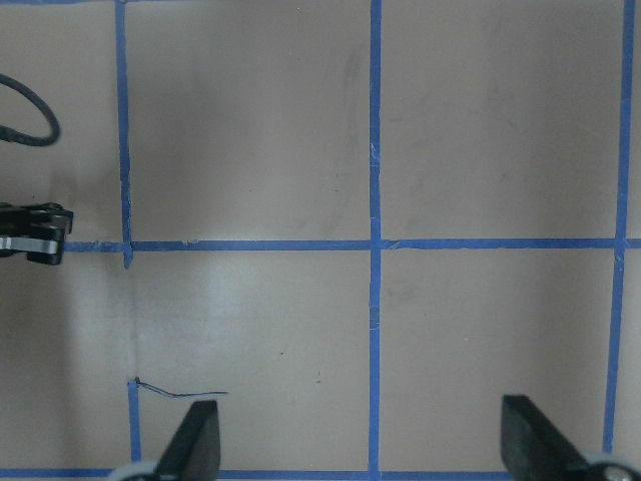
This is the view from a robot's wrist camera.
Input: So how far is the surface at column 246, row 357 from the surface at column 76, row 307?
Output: About 7.0 in, straight-line.
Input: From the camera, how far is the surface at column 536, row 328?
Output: It's 18.2 in away.
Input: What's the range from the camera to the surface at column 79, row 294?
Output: 18.4 in or so.
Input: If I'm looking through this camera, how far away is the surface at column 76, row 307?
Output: 18.5 in or so.
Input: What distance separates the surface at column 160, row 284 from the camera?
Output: 18.3 in.
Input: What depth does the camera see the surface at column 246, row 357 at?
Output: It's 18.5 in away.
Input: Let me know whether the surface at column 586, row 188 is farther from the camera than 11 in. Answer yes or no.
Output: Yes
